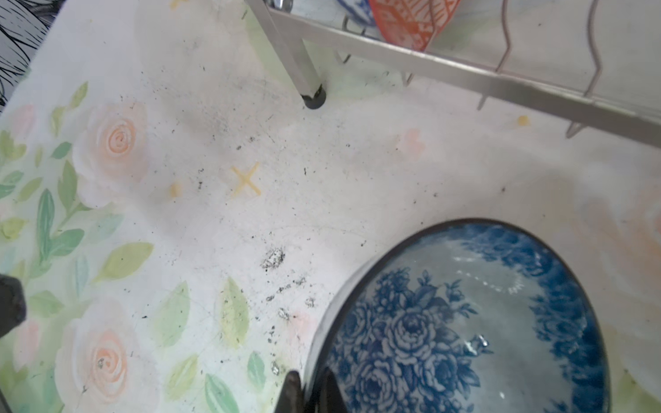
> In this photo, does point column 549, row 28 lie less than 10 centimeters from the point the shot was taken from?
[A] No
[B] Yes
A
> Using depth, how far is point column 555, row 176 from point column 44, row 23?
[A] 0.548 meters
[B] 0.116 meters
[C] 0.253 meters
A
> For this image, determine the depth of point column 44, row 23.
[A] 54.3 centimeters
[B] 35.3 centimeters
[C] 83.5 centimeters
B
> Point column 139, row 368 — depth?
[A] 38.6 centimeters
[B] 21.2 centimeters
B
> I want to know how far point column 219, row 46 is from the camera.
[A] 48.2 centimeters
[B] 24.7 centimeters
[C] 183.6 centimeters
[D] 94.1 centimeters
B
